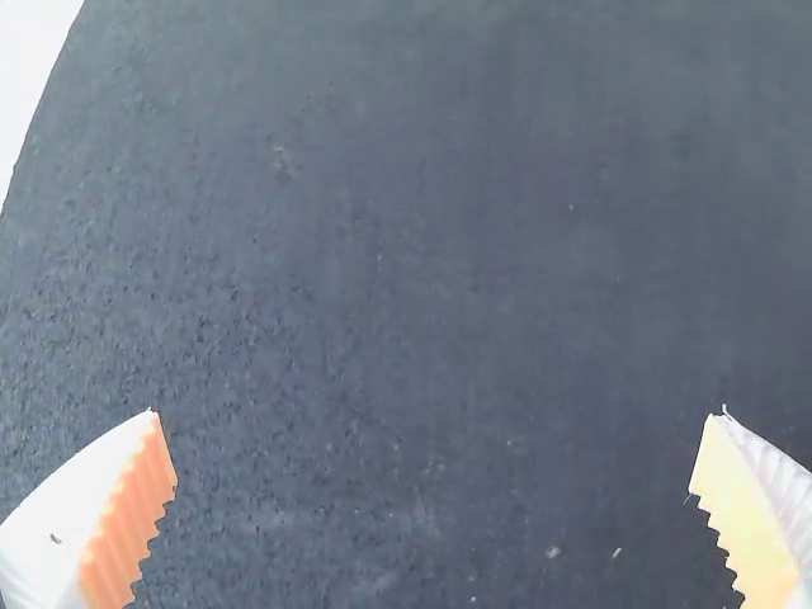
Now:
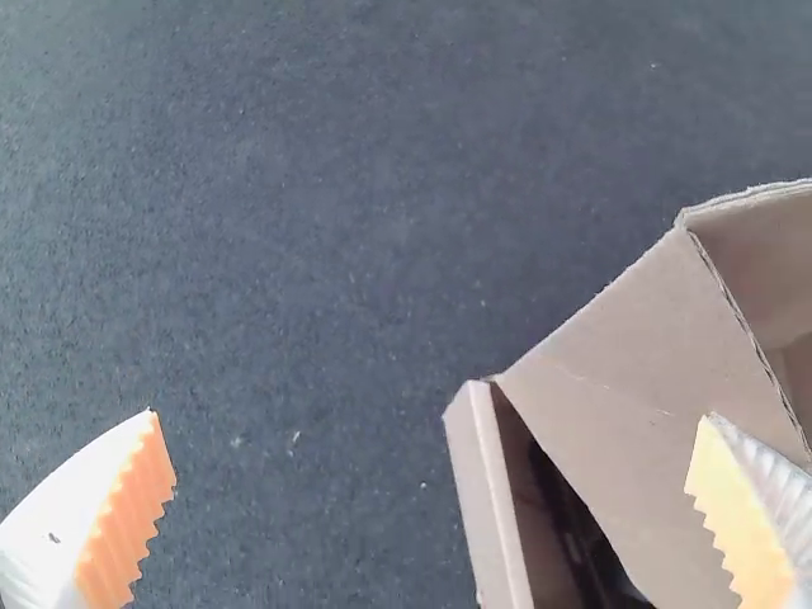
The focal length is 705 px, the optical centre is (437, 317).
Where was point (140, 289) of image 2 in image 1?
[457, 371]
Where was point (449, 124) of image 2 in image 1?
[763, 270]
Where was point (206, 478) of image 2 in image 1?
[510, 582]
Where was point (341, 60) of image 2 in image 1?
[667, 186]
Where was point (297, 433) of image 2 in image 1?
[617, 545]
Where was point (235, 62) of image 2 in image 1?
[562, 161]
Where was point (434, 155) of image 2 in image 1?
[752, 296]
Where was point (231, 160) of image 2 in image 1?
[564, 259]
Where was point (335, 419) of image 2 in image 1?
[656, 535]
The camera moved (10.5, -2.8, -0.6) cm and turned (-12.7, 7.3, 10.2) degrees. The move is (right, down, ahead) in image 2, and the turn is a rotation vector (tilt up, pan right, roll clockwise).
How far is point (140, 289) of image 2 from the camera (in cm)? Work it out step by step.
Same point in image 1: (457, 371)
Lens distortion: too large to triangulate
Estimated depth ≈ 29.3 cm
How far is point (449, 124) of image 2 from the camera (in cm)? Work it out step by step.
Same point in image 1: (763, 270)
Lens distortion: too large to triangulate
Estimated depth ≈ 32.5 cm
